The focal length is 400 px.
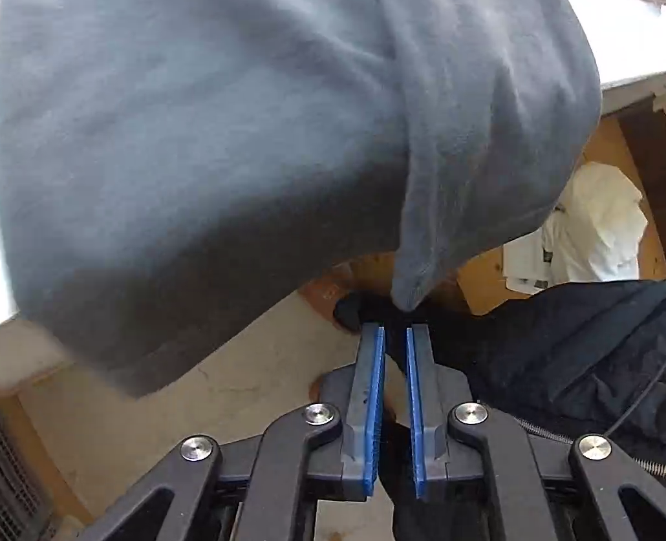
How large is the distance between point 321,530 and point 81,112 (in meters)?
1.252

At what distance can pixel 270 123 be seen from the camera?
0.312 feet

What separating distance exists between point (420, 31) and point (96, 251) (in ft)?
0.345

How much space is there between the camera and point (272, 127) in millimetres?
95

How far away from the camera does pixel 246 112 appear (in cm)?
9.4

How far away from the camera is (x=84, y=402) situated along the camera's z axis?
0.852 meters

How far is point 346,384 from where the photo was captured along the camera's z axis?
0.099 meters

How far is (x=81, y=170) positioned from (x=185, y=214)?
0.030 metres

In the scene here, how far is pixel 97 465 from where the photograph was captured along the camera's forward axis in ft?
2.789

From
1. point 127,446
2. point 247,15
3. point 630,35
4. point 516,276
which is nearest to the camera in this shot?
point 247,15

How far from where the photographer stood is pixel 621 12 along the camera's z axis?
16.8 cm

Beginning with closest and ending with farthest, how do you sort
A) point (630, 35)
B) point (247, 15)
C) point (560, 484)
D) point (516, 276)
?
point (560, 484), point (247, 15), point (630, 35), point (516, 276)

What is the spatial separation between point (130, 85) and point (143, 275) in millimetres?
48

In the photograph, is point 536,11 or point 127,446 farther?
point 127,446

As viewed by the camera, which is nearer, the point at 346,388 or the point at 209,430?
the point at 346,388

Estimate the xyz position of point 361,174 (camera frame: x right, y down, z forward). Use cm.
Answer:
(0.8, -2.6, 10.6)

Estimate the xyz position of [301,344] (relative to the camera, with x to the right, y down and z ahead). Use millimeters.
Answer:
(-84, 193, 1022)

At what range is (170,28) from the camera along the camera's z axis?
0.087 meters

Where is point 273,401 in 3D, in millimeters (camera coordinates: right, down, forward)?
(-163, 341, 993)

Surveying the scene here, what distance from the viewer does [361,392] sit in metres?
0.093

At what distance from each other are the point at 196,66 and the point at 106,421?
1.063 meters

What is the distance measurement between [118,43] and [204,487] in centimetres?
10.7

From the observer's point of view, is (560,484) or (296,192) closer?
(560,484)
